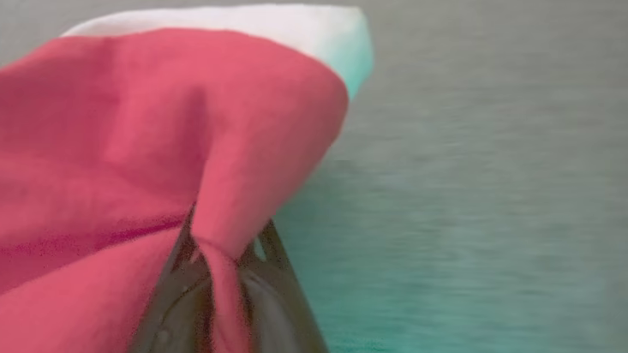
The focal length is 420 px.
Looking through the camera, the spot at (429,221) is about 0.121 metres away.
Along the viewing axis, the spot at (523,98) lies beyond the spot at (56,79) by 0.026 metres.
Judging by eye, the spot at (621,180) is 0.125 metres from the camera.
Measured from the camera, the spot at (471,307) is 0.112 metres away.
From the viewpoint of this photo, the spot at (435,229) is 0.120 metres away.
Seen from the camera, the spot at (620,48) lies at a depth of 0.143 metres.
The distance from the spot at (621,180) to the spot at (429,221) is 0.049 metres.
The actual distance between the spot at (620,48) and the spot at (56,79) is close to 0.167 metres.
